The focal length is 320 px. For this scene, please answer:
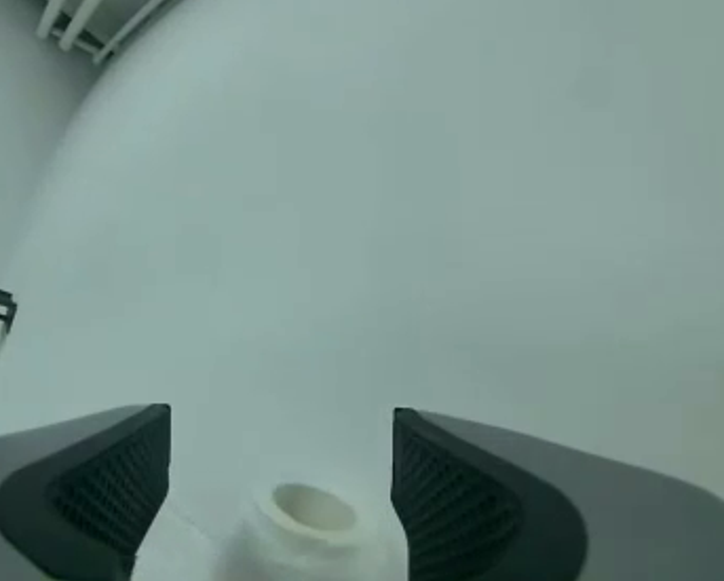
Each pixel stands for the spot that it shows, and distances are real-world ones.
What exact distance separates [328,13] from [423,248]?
0.37 metres

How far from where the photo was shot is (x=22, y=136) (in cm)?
106.2

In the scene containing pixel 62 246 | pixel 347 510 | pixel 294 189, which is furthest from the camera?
pixel 62 246

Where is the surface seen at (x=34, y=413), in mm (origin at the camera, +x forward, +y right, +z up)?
(352, -541, -234)

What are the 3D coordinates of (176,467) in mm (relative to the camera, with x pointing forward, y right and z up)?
(213, -141, -149)

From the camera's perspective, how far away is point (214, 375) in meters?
0.23

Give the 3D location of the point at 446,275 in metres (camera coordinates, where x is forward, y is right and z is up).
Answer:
(0.188, 0.049, 0.008)

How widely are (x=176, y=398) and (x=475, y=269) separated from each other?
9.82 inches

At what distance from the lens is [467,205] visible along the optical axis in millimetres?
195

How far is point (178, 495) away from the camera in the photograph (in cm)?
20.3

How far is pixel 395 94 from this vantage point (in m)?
0.25

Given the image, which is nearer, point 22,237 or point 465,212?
point 465,212

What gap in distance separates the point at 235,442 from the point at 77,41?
8.237 feet

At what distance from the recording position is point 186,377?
24.0cm

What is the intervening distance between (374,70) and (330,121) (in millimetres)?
68

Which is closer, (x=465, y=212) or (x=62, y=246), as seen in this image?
(x=465, y=212)

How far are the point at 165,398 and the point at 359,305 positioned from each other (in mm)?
195

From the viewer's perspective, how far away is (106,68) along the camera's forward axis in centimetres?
127.4

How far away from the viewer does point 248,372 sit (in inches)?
8.60

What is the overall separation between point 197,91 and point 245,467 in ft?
1.82

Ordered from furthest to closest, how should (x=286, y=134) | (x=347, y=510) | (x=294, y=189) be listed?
(x=286, y=134), (x=294, y=189), (x=347, y=510)

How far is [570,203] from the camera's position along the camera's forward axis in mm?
171

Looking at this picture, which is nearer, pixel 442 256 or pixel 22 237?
pixel 442 256
